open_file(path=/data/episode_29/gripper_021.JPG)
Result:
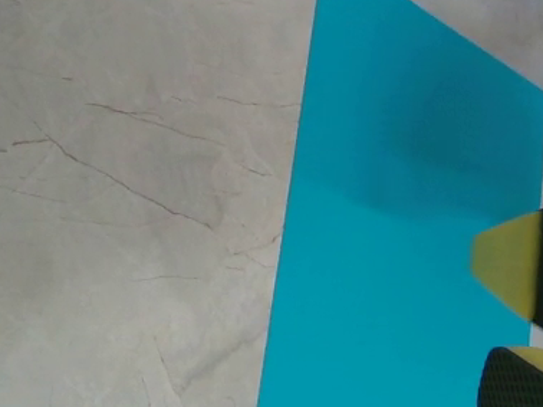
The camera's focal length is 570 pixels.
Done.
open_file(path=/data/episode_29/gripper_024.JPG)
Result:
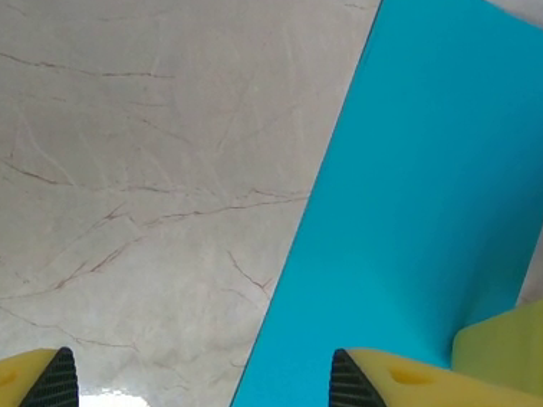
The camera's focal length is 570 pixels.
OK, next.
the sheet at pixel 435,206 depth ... 7.6 inches
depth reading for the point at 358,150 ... 6.6 inches
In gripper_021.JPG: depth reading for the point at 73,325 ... 5.9 inches
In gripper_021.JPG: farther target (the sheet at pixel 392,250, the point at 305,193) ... the sheet at pixel 392,250
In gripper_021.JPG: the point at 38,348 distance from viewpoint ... 5.7 inches
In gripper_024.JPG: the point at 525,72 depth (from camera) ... 8.3 inches
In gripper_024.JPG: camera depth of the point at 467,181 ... 7.9 inches
